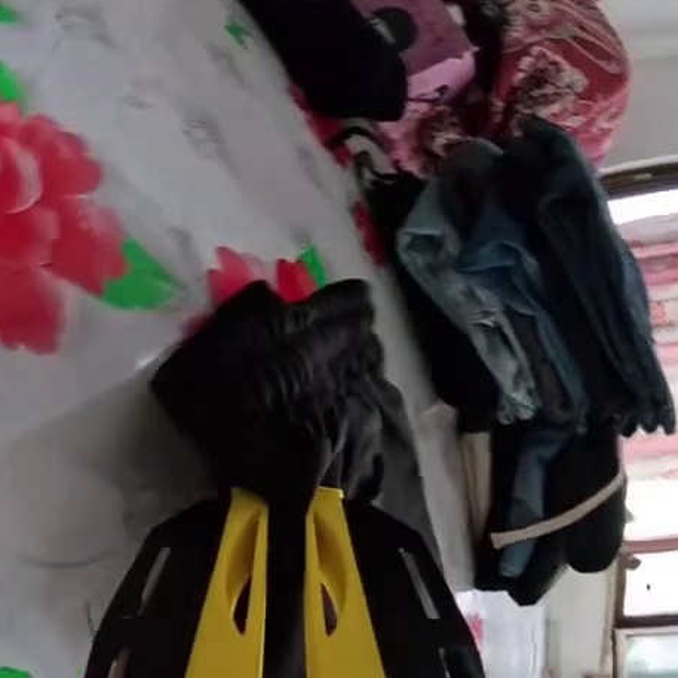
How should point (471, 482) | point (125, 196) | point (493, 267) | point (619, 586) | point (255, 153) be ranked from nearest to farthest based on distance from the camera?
point (125, 196) → point (255, 153) → point (493, 267) → point (471, 482) → point (619, 586)

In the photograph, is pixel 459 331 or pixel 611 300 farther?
pixel 459 331

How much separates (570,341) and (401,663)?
1.575 feet

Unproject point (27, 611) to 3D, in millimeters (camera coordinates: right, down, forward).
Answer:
(-103, 80, 90)

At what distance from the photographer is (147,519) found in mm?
149

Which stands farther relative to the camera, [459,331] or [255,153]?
[459,331]

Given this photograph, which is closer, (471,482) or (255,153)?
(255,153)

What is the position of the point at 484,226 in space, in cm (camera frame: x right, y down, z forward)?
(14.7, -12.1, 42.6)

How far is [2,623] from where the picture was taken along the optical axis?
0.081 m

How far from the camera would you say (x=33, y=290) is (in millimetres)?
141

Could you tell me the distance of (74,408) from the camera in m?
0.139

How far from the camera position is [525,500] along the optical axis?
0.576 m

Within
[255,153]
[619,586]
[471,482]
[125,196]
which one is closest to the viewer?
[125,196]

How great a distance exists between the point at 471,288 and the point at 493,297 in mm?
27

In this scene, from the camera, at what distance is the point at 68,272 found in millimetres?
158

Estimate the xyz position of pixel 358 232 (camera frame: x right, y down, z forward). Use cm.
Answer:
(2.2, -11.9, 47.1)

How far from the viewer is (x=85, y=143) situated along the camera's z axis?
0.186 metres

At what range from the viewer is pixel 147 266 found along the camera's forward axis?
0.651ft

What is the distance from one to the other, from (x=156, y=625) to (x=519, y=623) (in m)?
1.295

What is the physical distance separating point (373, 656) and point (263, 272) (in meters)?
0.254

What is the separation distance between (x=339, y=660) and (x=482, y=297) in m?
0.458

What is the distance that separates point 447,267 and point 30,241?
1.365 ft

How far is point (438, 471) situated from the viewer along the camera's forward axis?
0.505 metres
